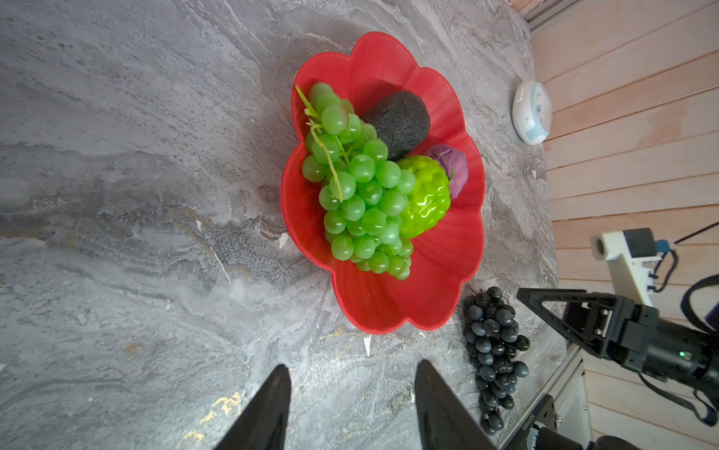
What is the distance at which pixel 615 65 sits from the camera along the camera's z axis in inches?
19.62

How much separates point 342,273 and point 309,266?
3.8 cm

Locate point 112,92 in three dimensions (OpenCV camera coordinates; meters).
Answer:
(-0.150, -0.080, 0.156)

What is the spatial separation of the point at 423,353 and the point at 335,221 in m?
0.20

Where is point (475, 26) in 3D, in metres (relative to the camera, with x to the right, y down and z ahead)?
(0.202, -0.314, 0.415)

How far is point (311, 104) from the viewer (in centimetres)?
18.0

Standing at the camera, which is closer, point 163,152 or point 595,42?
point 163,152

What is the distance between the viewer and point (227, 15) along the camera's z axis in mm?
198

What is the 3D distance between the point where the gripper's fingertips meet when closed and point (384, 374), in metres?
0.19

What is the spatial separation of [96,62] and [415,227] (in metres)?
0.24

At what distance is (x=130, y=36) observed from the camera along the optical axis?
0.16 meters

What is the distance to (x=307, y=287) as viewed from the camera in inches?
8.70

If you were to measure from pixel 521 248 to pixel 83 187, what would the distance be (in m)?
0.57

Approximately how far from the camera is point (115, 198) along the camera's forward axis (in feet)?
0.51

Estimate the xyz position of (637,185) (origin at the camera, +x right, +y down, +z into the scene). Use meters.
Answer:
(0.568, -0.084, 0.501)

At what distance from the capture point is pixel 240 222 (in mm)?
194

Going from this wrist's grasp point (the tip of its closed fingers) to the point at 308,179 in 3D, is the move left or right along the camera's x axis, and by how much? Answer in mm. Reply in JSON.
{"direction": "left", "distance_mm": 35}

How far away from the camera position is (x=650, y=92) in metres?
0.47

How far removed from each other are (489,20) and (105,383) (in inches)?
25.73

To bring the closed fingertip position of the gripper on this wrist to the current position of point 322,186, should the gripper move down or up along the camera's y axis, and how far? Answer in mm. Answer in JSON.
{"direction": "up", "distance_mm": 83}

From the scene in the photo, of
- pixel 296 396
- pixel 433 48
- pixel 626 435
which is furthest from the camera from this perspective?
pixel 626 435

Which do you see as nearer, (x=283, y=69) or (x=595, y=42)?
(x=283, y=69)

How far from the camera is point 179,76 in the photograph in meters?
0.18

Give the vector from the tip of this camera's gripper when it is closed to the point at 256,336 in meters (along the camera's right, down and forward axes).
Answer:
(-0.075, 0.027, 0.099)

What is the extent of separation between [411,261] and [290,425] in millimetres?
180

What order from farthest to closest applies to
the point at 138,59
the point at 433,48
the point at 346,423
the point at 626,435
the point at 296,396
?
1. the point at 626,435
2. the point at 433,48
3. the point at 346,423
4. the point at 296,396
5. the point at 138,59

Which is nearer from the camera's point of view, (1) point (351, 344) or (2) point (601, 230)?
(1) point (351, 344)
